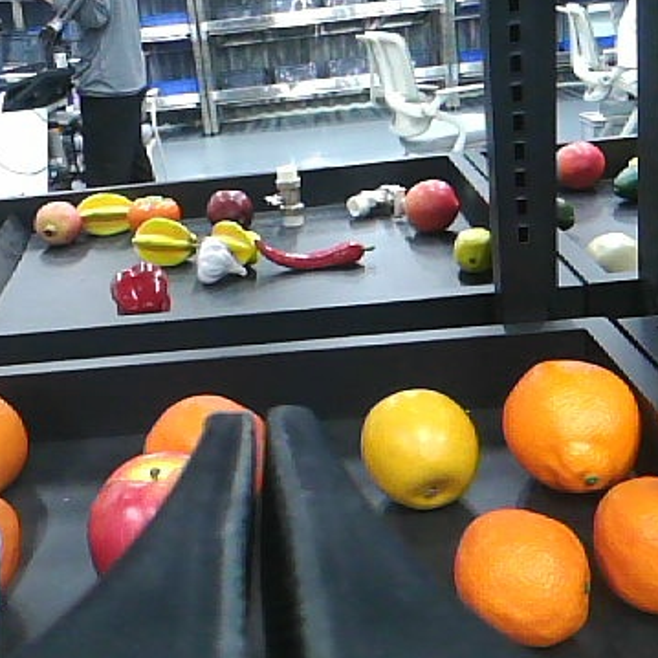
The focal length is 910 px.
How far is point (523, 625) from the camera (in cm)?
51.2
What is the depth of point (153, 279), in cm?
110.3
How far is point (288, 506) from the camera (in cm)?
9.3
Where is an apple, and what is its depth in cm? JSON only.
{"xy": [429, 204], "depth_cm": 129.5}
